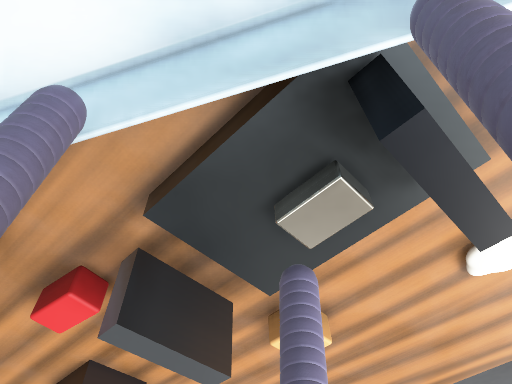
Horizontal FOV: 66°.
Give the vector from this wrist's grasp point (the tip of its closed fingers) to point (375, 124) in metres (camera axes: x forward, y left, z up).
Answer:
(0.023, -0.047, 0.013)

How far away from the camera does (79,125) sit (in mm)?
123

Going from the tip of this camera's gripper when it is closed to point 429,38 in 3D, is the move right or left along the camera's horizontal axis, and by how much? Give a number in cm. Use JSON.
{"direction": "right", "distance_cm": 3.8}

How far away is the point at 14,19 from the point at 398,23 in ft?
0.600

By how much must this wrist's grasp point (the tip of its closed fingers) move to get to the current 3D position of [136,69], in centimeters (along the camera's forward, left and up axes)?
(6.5, 6.4, 4.8)

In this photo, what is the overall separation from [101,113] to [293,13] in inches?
4.12

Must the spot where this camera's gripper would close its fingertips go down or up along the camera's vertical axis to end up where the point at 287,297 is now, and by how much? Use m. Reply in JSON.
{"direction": "down", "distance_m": 0.058}

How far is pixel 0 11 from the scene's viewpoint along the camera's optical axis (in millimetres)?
195

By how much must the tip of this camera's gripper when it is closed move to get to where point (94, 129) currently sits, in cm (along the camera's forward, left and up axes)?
(1.8, 6.7, 1.0)

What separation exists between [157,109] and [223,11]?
7.7 centimetres

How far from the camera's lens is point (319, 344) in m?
0.145

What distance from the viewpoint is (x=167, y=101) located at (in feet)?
0.515

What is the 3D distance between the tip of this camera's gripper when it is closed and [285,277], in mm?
60

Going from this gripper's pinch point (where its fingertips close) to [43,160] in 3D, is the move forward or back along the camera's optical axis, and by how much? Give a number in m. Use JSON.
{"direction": "back", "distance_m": 0.037}

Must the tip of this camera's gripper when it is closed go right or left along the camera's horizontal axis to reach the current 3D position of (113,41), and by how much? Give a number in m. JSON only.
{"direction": "left", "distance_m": 0.076}

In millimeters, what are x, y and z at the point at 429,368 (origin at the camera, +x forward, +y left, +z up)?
(429, -188, -192)

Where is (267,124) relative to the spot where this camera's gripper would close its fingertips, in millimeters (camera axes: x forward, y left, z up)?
(76, -4, 22)

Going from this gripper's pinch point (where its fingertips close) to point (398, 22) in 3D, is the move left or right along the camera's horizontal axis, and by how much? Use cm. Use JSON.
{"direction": "right", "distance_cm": 5.1}

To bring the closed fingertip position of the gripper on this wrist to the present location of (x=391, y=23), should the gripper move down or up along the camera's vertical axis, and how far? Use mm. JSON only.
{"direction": "up", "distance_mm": 48}

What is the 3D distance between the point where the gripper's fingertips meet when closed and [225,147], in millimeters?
87
